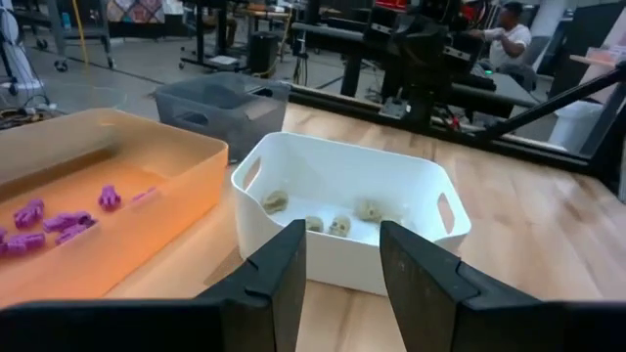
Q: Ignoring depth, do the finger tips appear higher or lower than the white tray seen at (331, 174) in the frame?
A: lower
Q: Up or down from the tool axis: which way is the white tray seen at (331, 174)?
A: down
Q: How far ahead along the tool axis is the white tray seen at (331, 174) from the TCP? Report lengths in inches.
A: 9.9 inches
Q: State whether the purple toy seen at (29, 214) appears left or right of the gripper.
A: left
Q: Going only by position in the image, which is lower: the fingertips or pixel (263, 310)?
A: pixel (263, 310)
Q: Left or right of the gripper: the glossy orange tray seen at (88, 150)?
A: left
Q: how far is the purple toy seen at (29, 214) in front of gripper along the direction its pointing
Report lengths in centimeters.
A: 15.8 centimeters
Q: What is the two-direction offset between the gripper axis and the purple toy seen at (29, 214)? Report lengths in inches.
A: left: 10.6 inches, down: 2.8 inches
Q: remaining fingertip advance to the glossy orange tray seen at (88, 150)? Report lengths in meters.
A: 0.273 meters
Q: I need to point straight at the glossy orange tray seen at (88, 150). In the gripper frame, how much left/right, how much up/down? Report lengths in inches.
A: left: 11.3 inches, down: 1.6 inches
